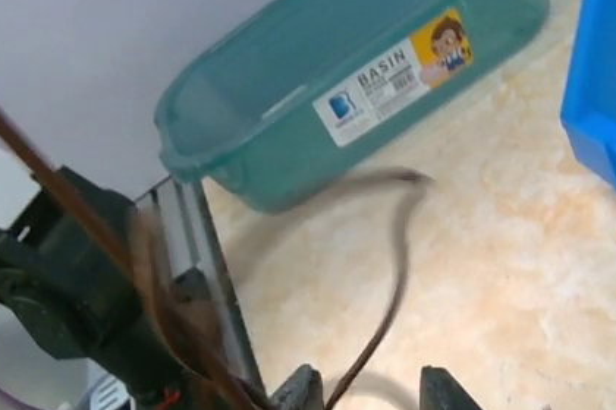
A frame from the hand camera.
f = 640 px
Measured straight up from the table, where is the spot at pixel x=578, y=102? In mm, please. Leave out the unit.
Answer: 65
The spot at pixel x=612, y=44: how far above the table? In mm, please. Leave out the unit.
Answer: 83
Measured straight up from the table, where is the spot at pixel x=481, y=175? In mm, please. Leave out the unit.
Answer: 0
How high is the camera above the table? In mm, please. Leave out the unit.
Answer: 254
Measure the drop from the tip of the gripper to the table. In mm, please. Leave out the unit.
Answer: 148
